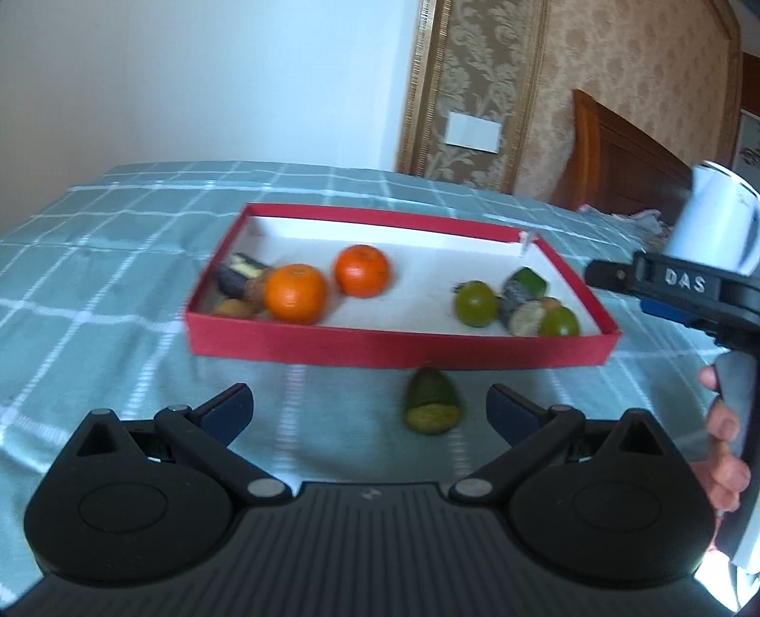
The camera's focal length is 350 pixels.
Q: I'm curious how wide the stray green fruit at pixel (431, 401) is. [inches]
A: 1.1 inches
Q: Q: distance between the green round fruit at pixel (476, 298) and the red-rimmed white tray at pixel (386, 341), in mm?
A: 91 millimeters
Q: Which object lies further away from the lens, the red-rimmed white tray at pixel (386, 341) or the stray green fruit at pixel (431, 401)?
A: the red-rimmed white tray
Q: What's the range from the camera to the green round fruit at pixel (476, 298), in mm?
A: 250 millimeters
